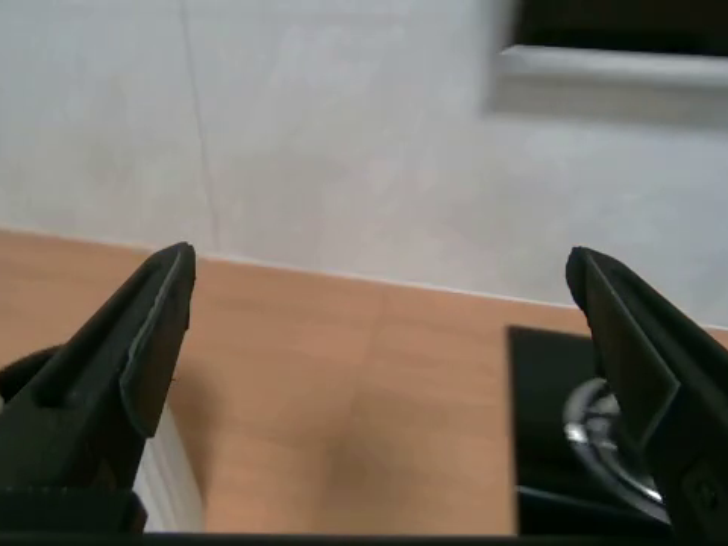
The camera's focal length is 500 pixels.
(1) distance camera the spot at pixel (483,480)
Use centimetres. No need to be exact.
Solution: 57 cm.
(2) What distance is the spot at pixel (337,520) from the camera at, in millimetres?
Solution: 525 mm.
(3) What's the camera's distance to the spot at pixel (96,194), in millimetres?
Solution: 845 mm.
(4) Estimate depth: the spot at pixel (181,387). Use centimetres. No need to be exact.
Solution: 67 cm.
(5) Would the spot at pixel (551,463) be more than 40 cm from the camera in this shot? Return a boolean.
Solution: True
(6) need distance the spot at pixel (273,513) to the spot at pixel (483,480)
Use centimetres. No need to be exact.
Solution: 24 cm.
